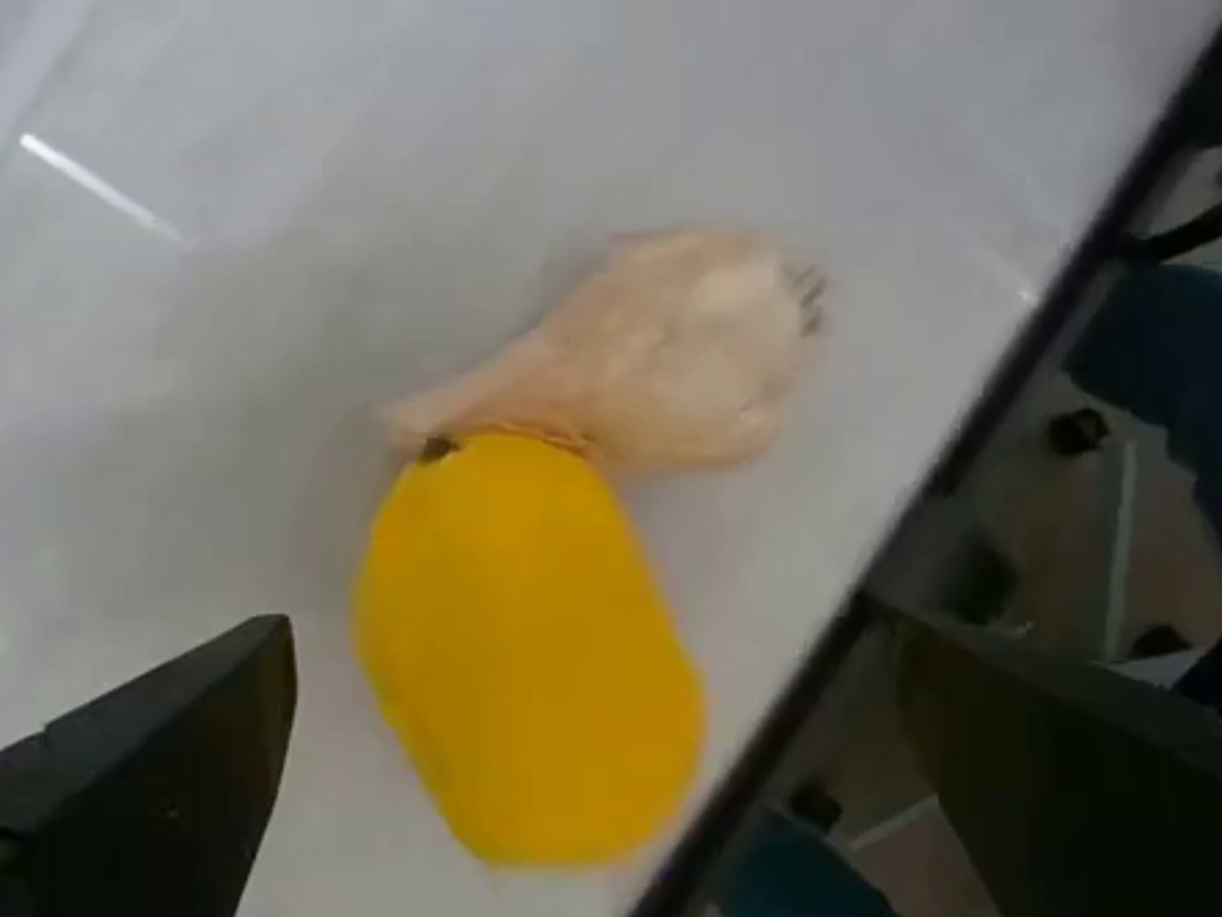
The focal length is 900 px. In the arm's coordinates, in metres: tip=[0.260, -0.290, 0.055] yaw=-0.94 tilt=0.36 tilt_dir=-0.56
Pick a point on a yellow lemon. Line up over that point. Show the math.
Yellow lemon: at (527, 662)
Where the gripper would land: (520, 599)
Offset right in the picture: about 0.001 m
Offset up in the picture: about -0.009 m
Picture right, in the arm's axes = (cos(yaw), sin(yaw)) = (cos(-0.94), sin(-0.94)) = (0.590, -0.808)
Picture up, in the arm's axes = (-sin(yaw), cos(yaw)) = (0.808, 0.590)
Move = offset right * picture right + offset up * picture up = 0.001 * (0.590, -0.808) + (-0.009) * (0.808, 0.590) = (-0.007, -0.006) m
Goal = tip + move = (0.260, -0.290) + (-0.007, -0.006) = (0.253, -0.296) m
Length of the move = sqrt((-0.007)^2 + (-0.006)^2) = 0.009 m
Lined up already (within 0.02 m)? 0.009 < 0.02, so yes
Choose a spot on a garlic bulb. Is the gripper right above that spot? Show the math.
Garlic bulb: at (648, 381)
Where the gripper would land: (520, 599)
Offset right in the picture: about 0.023 m
Offset up in the picture: about 0.031 m
Picture right, in the arm's axes = (cos(yaw), sin(yaw)) = (cos(-0.94), sin(-0.94)) = (0.590, -0.808)
Picture up, in the arm's axes = (-sin(yaw), cos(yaw)) = (0.808, 0.590)
Move = offset right * picture right + offset up * picture up = 0.023 * (0.590, -0.808) + 0.031 * (0.808, 0.590) = (0.039, 0.000) m
Goal = tip + move = (0.260, -0.290) + (0.039, 0.000) = (0.299, -0.290) m
Length of the move = sqrt(0.039^2 + 0.000^2) = 0.039 m
Lined up (within 0.02 m)? 0.039 >= 0.02, so no
